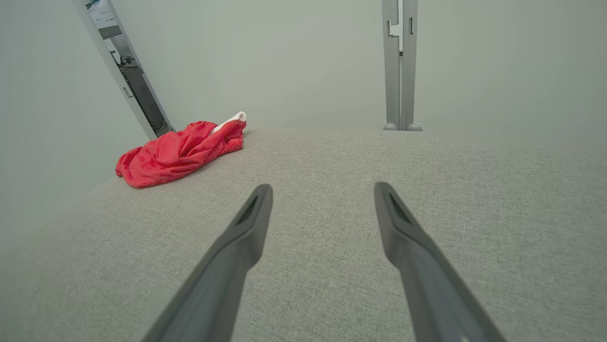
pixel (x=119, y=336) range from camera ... 0.214 metres
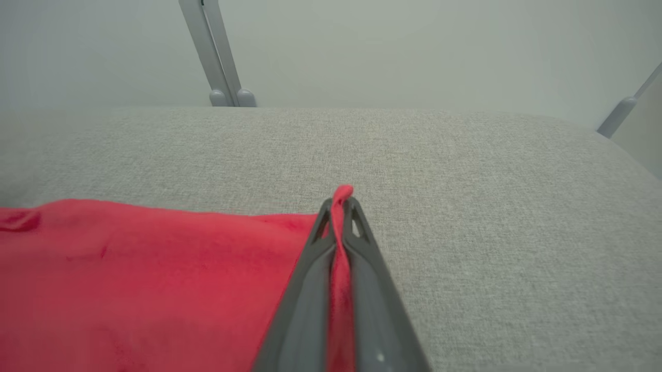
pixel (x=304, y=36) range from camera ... 0.518 metres
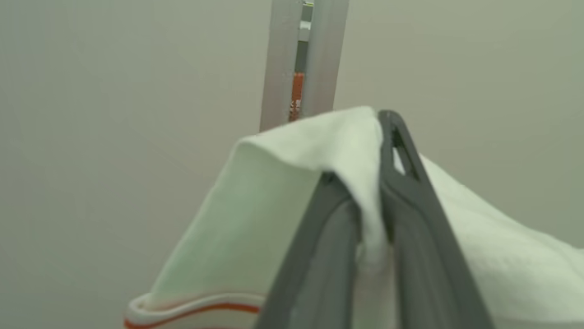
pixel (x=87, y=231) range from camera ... 0.452 metres
